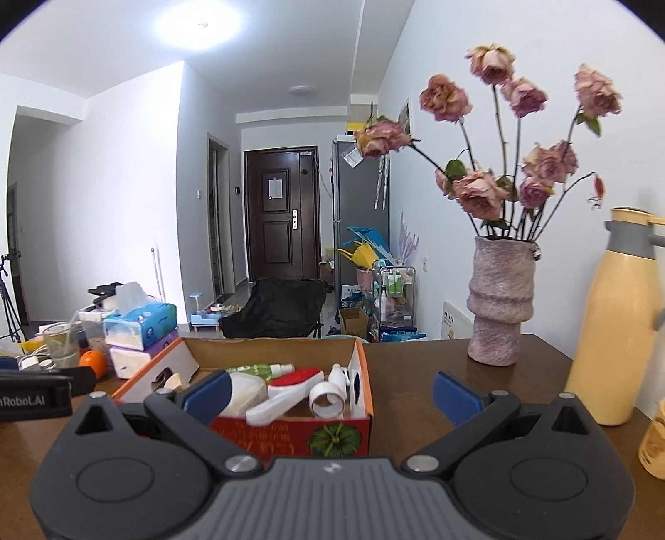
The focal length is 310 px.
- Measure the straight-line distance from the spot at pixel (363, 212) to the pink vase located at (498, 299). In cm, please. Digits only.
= 261.3
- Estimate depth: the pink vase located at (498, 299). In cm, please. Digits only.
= 48.6
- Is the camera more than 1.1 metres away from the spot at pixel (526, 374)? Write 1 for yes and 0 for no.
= 0
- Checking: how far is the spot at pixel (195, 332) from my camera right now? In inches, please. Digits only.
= 107.2
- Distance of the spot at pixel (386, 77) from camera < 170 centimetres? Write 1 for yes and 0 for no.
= 0
